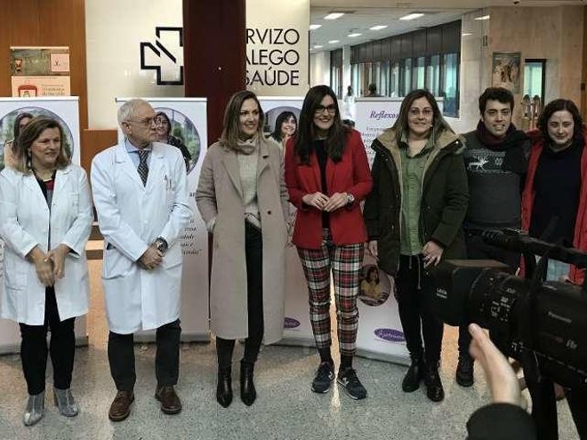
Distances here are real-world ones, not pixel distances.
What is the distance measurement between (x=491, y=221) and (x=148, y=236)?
65.3 inches

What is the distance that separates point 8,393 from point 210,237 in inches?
55.3

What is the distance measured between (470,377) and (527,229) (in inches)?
33.4

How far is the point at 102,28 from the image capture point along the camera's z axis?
8.16 m

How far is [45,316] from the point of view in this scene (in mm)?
3181

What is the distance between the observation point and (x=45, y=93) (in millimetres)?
8285

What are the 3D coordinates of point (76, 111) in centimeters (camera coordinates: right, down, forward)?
(-125, -63, 400)

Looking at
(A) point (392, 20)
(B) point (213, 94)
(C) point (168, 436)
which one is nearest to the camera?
(C) point (168, 436)

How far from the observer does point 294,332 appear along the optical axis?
430 centimetres

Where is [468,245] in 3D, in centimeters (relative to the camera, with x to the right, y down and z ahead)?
(88, 13, 346)

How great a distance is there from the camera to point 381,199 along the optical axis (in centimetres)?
349

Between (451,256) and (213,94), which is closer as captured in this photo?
(451,256)

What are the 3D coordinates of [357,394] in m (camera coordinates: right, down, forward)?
(0.32, 0.88, 3.48)

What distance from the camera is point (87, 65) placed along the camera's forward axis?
8.21 metres

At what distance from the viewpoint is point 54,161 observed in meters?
3.21

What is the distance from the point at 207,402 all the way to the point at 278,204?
1.06m

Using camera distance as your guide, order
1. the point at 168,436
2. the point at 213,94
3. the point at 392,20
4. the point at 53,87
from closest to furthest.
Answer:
1. the point at 168,436
2. the point at 213,94
3. the point at 53,87
4. the point at 392,20

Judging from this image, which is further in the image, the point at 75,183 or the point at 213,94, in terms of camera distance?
the point at 213,94

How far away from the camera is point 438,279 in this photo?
142cm

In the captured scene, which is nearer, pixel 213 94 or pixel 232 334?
pixel 232 334

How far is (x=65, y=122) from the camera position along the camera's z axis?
3.97 m

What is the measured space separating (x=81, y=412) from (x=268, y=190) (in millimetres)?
1403

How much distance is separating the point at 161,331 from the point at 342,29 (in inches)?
562
